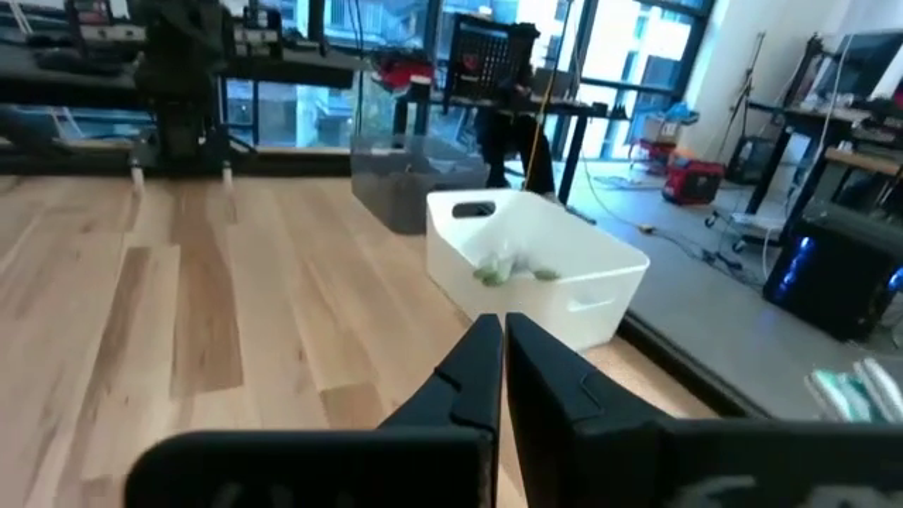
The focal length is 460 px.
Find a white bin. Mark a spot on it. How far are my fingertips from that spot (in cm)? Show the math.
Where the fingertips would meet: at (505, 332), depth ≈ 10.9 cm
White bin: at (579, 304), depth ≈ 36.0 cm
Ahead = object depth - fingertip depth = 36.0 - 10.9 = 25.1 cm
Right of the fingertips ≈ 8.2 cm
Down from the fingertips ≈ 2.1 cm
Straight-line distance = √(ahead² + right² + down²) = √(25.1² + 8.2² + 2.1²) = 26.5 cm
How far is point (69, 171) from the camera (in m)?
0.57
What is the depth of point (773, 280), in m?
2.58
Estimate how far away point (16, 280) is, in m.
0.37
